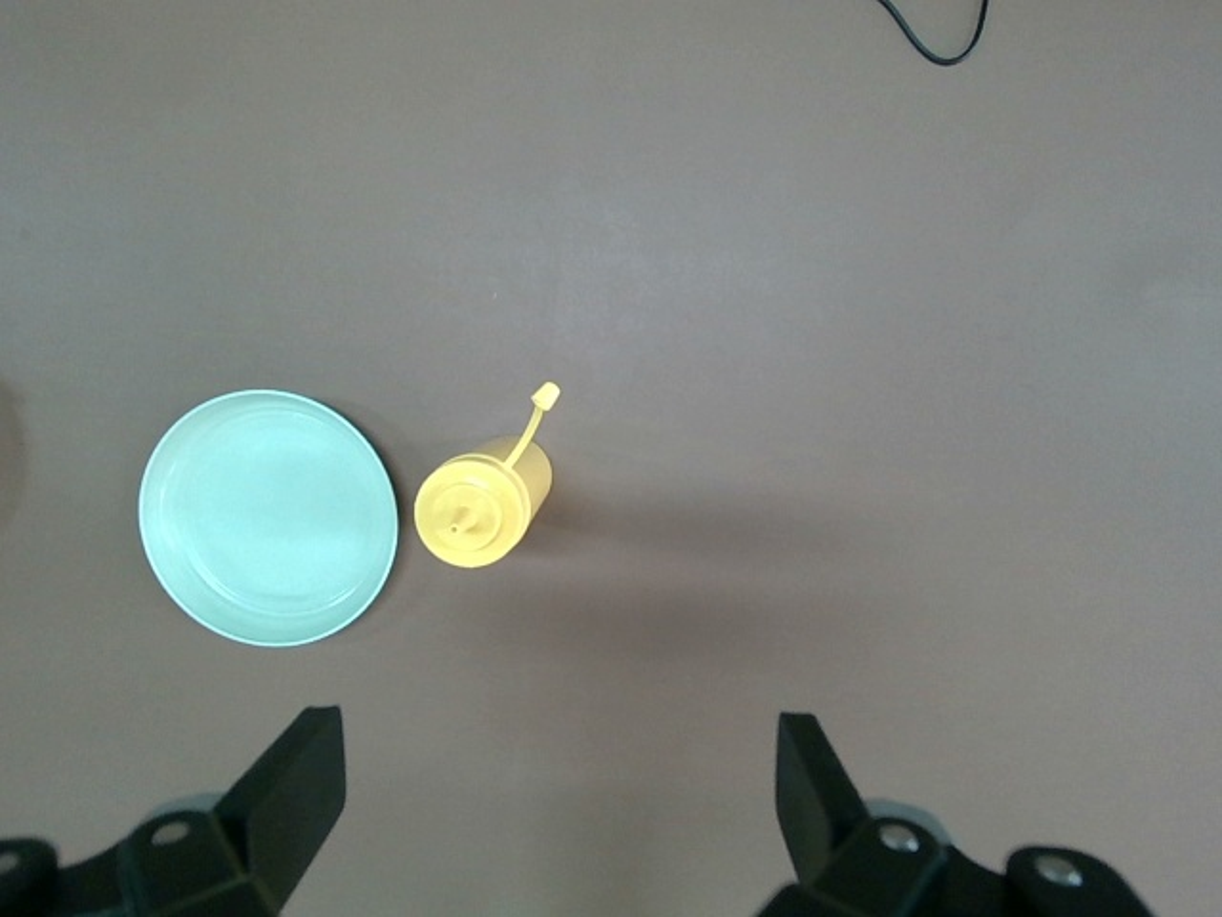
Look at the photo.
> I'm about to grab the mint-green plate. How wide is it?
My estimate is 0.194 m.
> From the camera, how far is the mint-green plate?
It's 0.576 m away.
